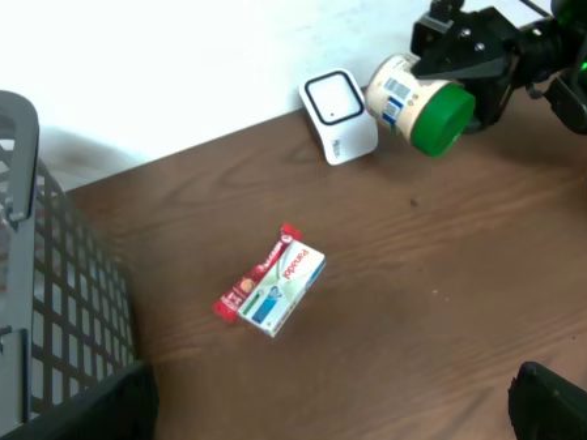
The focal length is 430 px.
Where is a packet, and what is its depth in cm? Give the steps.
Pixel: (226, 306)
Edge pixels: (220, 316), (293, 226)
Span in pixels = √((293 - 220)² + (316 - 226)²) = 116 px
Actual span ≈ 15.8 cm
Distance = focal length × actual span / span in pixels = 430 × 15.8 / 116 = 58.6 cm
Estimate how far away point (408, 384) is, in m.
0.479
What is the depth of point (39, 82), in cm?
55.2
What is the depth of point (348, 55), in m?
0.700
